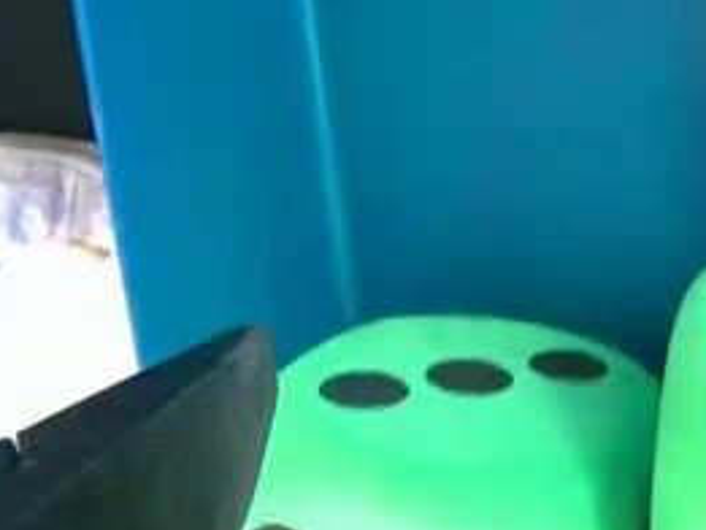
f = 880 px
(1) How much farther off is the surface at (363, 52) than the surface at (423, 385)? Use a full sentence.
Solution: The additional distance from the camera to the surface at (363, 52), beyond the surface at (423, 385), is 4.7 cm.
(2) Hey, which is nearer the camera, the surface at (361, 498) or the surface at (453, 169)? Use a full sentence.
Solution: In the comparison between the surface at (361, 498) and the surface at (453, 169), the closer to the camera is the surface at (361, 498).
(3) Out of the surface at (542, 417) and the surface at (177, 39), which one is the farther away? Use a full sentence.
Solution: In this photo, of the surface at (542, 417) and the surface at (177, 39), the more distant one is the surface at (177, 39).
